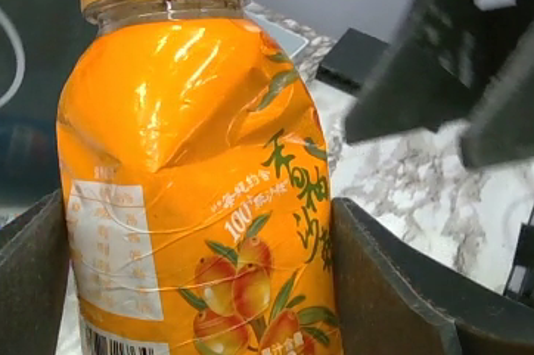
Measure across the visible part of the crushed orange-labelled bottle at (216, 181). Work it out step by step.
True size ≈ 5.9 cm
Endpoints: (64, 200), (326, 169)
Size in the image = √((326 − 64)² + (200 − 169)²) = 264 px
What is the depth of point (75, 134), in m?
0.123
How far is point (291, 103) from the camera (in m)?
0.126
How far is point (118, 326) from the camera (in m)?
0.116
